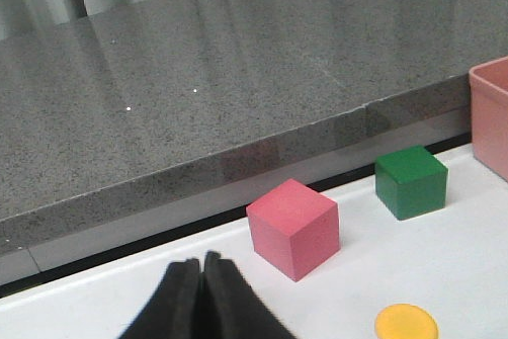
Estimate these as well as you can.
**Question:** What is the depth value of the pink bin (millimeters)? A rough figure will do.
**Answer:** 508

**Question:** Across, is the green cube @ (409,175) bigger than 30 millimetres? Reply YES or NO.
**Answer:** YES

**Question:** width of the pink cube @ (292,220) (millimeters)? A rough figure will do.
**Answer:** 90

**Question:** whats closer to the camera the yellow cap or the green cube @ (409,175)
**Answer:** yellow cap

